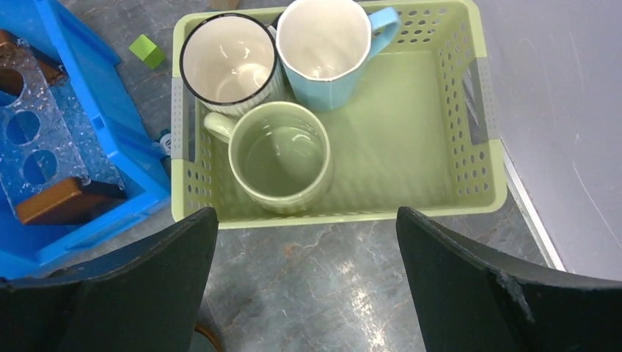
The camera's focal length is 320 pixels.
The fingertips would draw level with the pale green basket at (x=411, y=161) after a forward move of 16.0 cm.
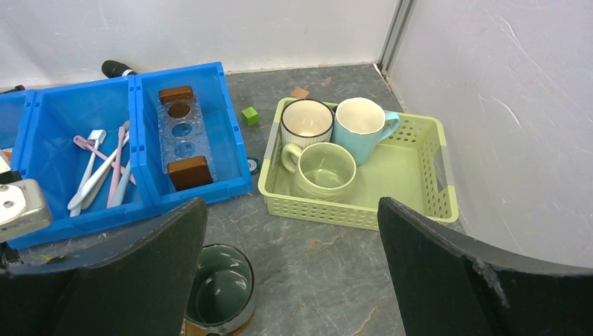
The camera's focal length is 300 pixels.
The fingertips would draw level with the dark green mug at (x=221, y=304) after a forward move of 3.2 cm.
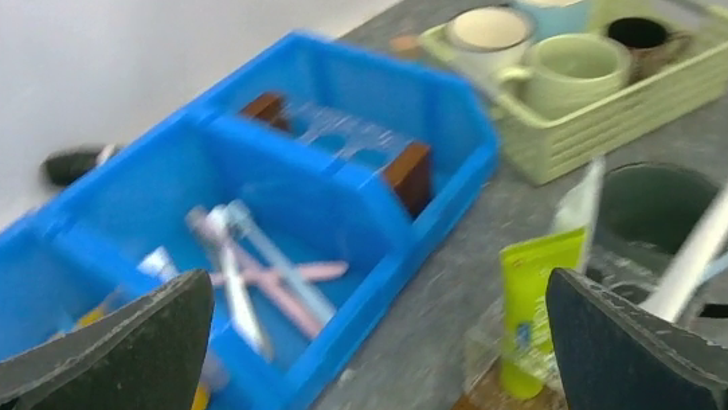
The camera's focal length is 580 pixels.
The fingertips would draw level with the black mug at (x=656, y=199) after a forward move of 19.7 cm.
